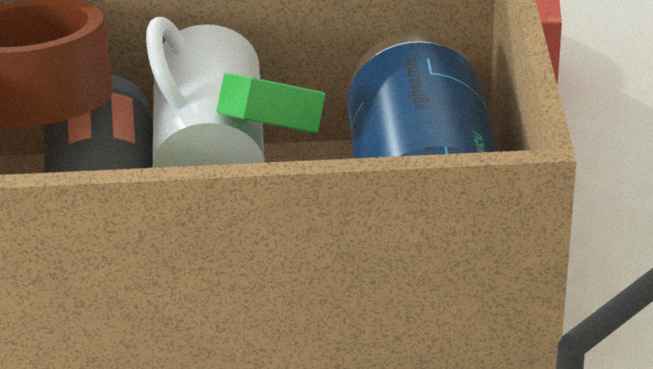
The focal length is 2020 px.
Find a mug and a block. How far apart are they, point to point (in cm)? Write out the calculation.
Mug: pixel (198, 95), depth ~ 123.6 cm
Block: pixel (270, 102), depth ~ 119.7 cm
Difference across the image ~ 4.6 cm
Depth difference = 123.6 - 119.7 = 3.9 cm
Straight-line distance = sqrt(difference across the image**2 + depth difference**2) = sqrt(4.6**2 + 3.9**2) = 6.0 cm
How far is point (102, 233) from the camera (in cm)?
111.2
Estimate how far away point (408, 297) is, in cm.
115.5
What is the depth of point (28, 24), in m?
1.279
